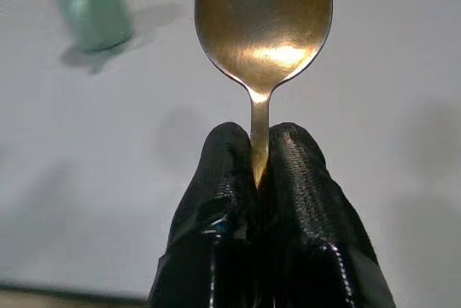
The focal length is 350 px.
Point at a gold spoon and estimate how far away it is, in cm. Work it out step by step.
Position in the image: (264, 2)
Edges: (202, 47), (322, 47)
Size in the image = 322 − 202 = 120 px
True size ≈ 3.9 cm
Depth = focal length × true size ÷ size in the image = 350 × 3.9 ÷ 120 = 11.4 cm
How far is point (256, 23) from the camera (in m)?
0.113
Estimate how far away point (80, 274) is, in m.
0.198
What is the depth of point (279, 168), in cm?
7.9
